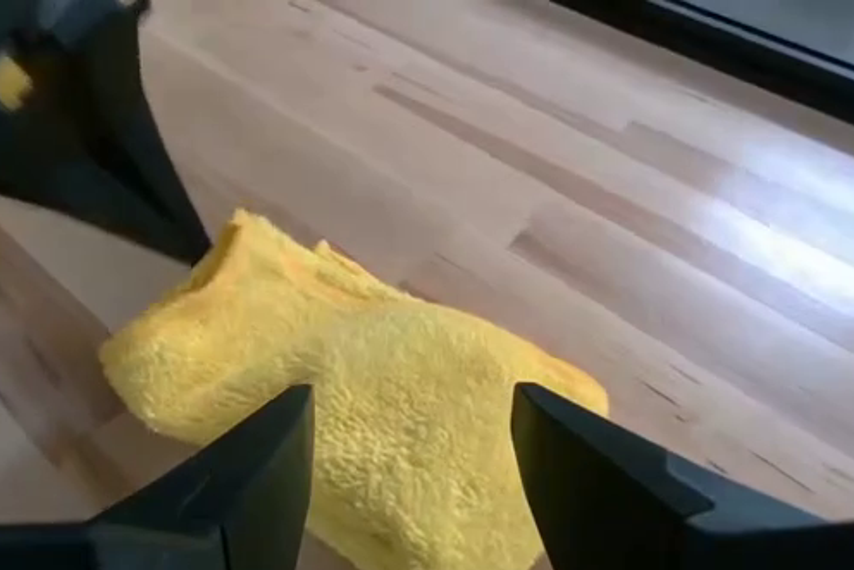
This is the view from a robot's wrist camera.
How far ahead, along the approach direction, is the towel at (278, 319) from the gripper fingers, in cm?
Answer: about 6.3 centimeters
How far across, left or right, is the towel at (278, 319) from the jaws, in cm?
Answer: 3.7 centimeters to the left
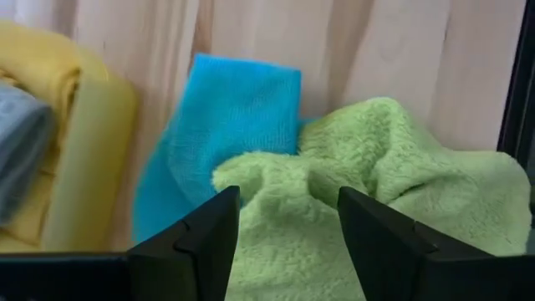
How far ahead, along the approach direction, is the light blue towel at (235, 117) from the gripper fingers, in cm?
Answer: about 4.5 centimeters
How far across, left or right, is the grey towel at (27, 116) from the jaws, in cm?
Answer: 11.6 centimeters to the left
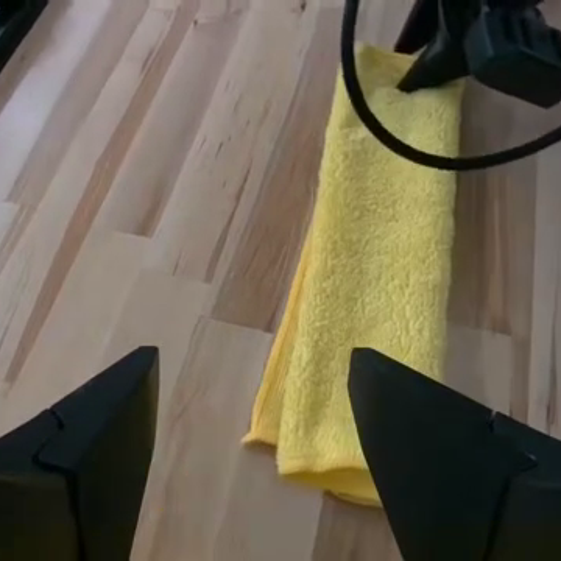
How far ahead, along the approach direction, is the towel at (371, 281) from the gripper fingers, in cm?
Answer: about 16.6 centimeters
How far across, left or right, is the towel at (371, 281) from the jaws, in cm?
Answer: 7.5 centimeters to the right
